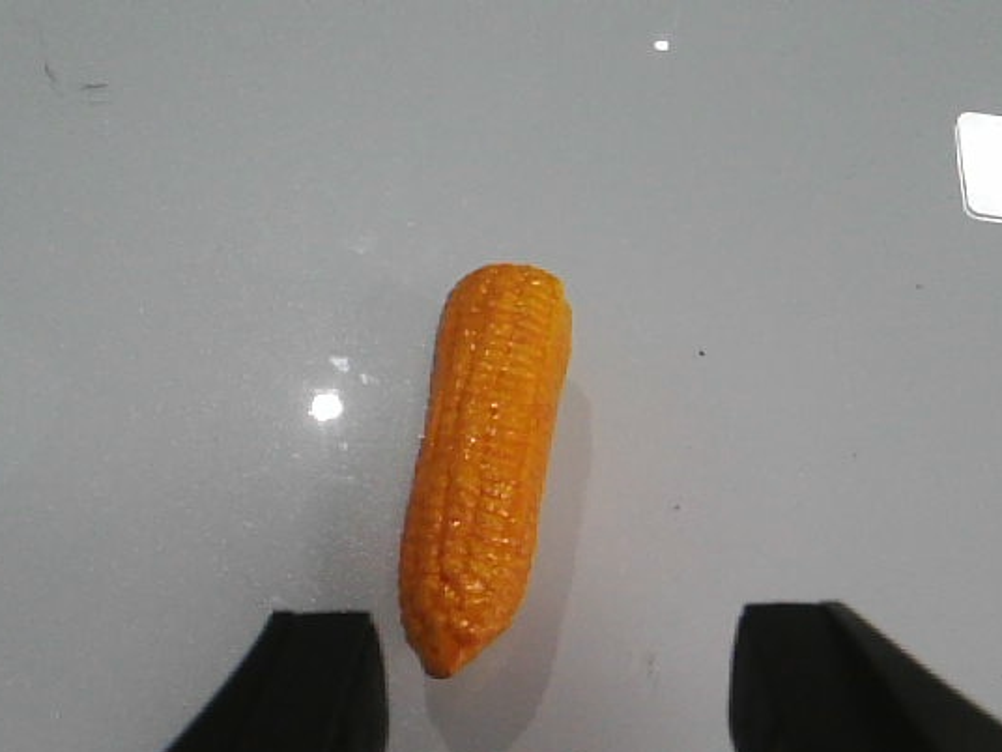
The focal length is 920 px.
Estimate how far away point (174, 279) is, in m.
0.345
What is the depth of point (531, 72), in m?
0.414
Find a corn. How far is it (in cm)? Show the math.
Location: (501, 350)
Edge pixels: (445, 676), (517, 265)
Apparent size = sqrt((517 - 445)^2 + (676 - 265)^2) = 417 px
True size: about 13.1 cm
Depth = focal length * true size / apparent size = 920 * 13.1 / 417 = 28.9 cm
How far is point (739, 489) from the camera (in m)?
0.311
